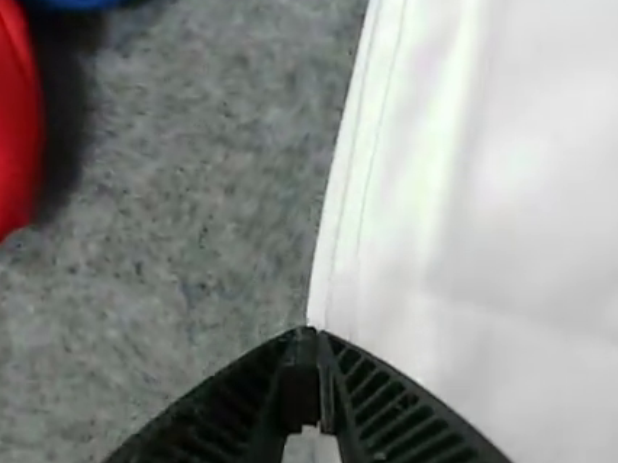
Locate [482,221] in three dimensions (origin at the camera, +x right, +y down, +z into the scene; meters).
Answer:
(0.035, -0.002, 0.132)

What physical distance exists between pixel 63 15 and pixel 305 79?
0.180ft

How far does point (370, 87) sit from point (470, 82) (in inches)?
0.80

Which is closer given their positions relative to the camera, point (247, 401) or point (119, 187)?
point (247, 401)

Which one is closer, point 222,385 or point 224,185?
point 222,385

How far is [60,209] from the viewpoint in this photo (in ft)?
0.496

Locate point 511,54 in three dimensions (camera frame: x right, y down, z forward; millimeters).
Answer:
(41, -36, 133)

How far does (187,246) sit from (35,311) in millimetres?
39

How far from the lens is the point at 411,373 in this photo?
0.451 ft

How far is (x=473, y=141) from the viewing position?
5.21 inches

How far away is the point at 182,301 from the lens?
14.9cm

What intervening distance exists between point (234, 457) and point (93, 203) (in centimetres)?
7.7

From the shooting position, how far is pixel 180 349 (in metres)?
0.151

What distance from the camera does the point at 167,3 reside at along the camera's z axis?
0.468 ft

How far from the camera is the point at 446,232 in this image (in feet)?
0.435

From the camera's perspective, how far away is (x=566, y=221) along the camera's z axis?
13.3 centimetres

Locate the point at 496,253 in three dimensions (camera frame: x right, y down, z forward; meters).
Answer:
(0.038, 0.004, 0.132)

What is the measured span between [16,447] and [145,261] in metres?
0.055

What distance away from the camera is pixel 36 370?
0.156 meters

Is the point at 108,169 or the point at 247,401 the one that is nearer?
the point at 247,401

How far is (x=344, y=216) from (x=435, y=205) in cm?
1.9
